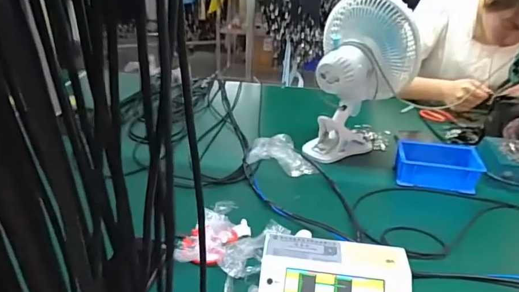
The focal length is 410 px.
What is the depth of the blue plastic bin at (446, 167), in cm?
78.7
